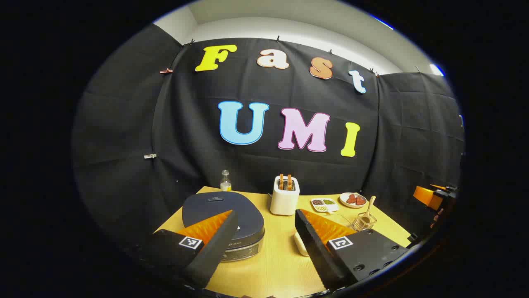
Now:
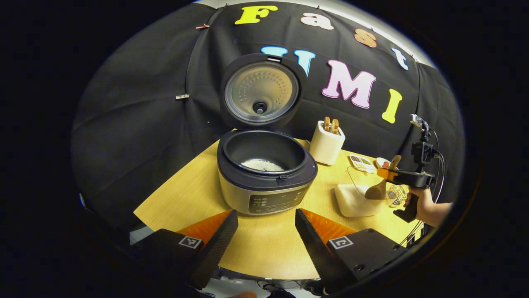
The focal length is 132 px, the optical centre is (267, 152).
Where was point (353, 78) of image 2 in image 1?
[306, 123]
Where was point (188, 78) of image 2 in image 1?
[154, 135]
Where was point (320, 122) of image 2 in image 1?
[276, 178]
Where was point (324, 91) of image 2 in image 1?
[279, 144]
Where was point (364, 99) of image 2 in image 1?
[320, 143]
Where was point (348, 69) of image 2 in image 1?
[301, 115]
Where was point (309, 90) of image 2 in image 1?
[266, 146]
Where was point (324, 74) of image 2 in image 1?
[279, 126]
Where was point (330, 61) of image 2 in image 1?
[283, 110]
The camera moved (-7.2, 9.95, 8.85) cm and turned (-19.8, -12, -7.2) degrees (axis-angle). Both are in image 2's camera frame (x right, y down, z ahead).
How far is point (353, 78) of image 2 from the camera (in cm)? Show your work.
Same point in image 1: (306, 123)
Lens distortion: too large to triangulate
Depth ≈ 55.7 cm
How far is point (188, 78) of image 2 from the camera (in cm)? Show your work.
Same point in image 1: (154, 135)
Lens distortion: too large to triangulate
Depth ≈ 65.0 cm
